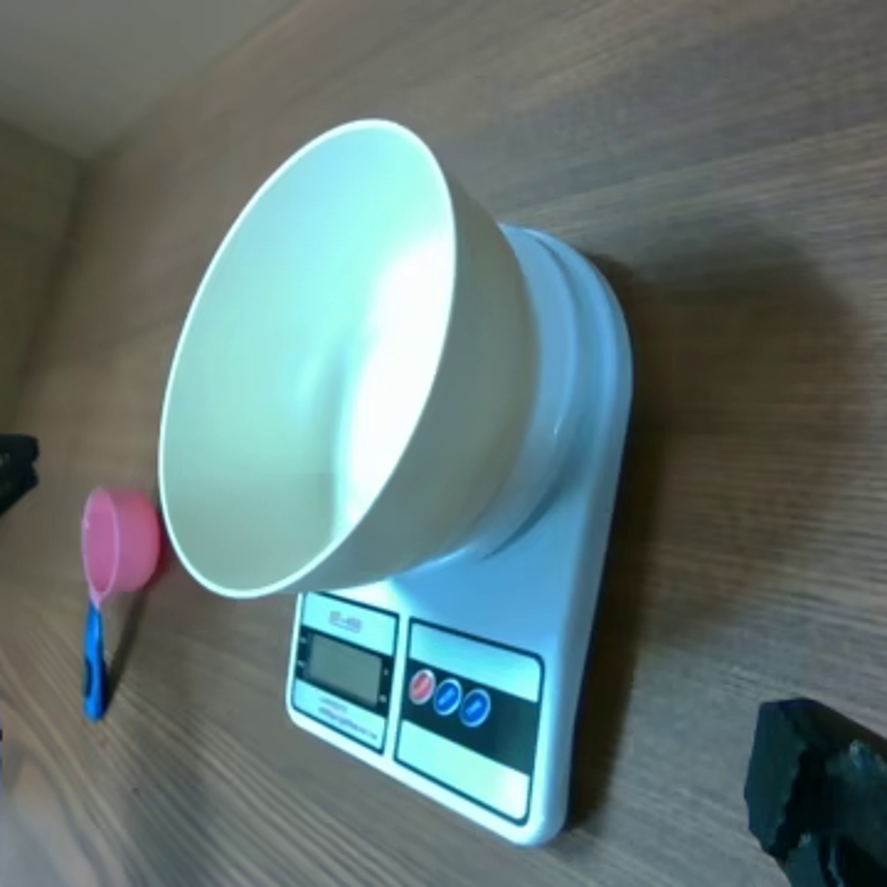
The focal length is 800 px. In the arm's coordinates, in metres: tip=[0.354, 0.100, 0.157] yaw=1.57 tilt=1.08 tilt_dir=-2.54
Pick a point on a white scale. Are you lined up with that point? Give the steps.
White scale: at (437, 651)
Spot straight below the gripper: (876, 753)
Error right in the image ≈ -0.135 m
Error up in the image ≈ 0.036 m
Image right, in the arm's axes = (cos(yaw), sin(yaw)) = (cos(1.57), sin(1.57)) = (0.001, 1.000)
Image up, in the arm's axes = (-sin(yaw), cos(yaw)) = (-1.000, 0.001)
Move = error right × image right + error up × image up = -0.135 × (0.001, 1.000) + 0.036 × (-1.000, 0.001) = (-0.036, -0.135) m
New position = tip + move = (0.354, 0.100) + (-0.036, -0.135) = (0.318, -0.035) m
Distance to move = √((-0.036)² + (-0.135)²) = 0.140 m
Lined up (within 0.02 m)? 0.140 ≥ 0.02, so no
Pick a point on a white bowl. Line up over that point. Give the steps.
White bowl: at (351, 385)
Spot straight below the gripper: (876, 753)
Error right in the image ≈ -0.165 m
Error up in the image ≈ 0.149 m
Image right, in the arm's axes = (cos(yaw), sin(yaw)) = (cos(1.57), sin(1.57)) = (0.001, 1.000)
Image up, in the arm's axes = (-sin(yaw), cos(yaw)) = (-1.000, 0.001)
Move = error right × image right + error up × image up = -0.165 × (0.001, 1.000) + 0.149 × (-1.000, 0.001) = (-0.149, -0.165) m
New position = tip + move = (0.354, 0.100) + (-0.149, -0.165) = (0.205, -0.065) m
Distance to move = √((-0.149)² + (-0.165)²) = 0.222 m
Lined up before the move (within 0.02 m)? 0.222 ≥ 0.02, so no
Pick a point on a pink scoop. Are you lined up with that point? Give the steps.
Pink scoop: at (119, 528)
Spot straight below the gripper: (876, 753)
Error right in the image ≈ -0.400 m
Error up in the image ≈ 0.135 m
Image right, in the arm's axes = (cos(yaw), sin(yaw)) = (cos(1.57), sin(1.57)) = (0.001, 1.000)
Image up, in the arm's axes = (-sin(yaw), cos(yaw)) = (-1.000, 0.001)
Move = error right × image right + error up × image up = -0.400 × (0.001, 1.000) + 0.135 × (-1.000, 0.001) = (-0.135, -0.400) m
New position = tip + move = (0.354, 0.100) + (-0.135, -0.400) = (0.219, -0.300) m
Distance to move = √((-0.135)² + (-0.400)²) = 0.422 m
Lined up (within 0.02 m)? 0.422 ≥ 0.02, so no
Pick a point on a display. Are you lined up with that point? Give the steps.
Display: at (343, 666)
Spot straight below the gripper: (876, 753)
Error right in the image ≈ -0.193 m
Error up in the image ≈ 0.036 m
Image right, in the arm's axes = (cos(yaw), sin(yaw)) = (cos(1.57), sin(1.57)) = (0.001, 1.000)
Image up, in the arm's axes = (-sin(yaw), cos(yaw)) = (-1.000, 0.001)
Move = error right × image right + error up × image up = -0.193 × (0.001, 1.000) + 0.036 × (-1.000, 0.001) = (-0.036, -0.193) m
New position = tip + move = (0.354, 0.100) + (-0.036, -0.193) = (0.318, -0.093) m
Distance to move = √((-0.036)² + (-0.193)²) = 0.196 m
Lined up (within 0.02 m)? 0.196 ≥ 0.02, so no
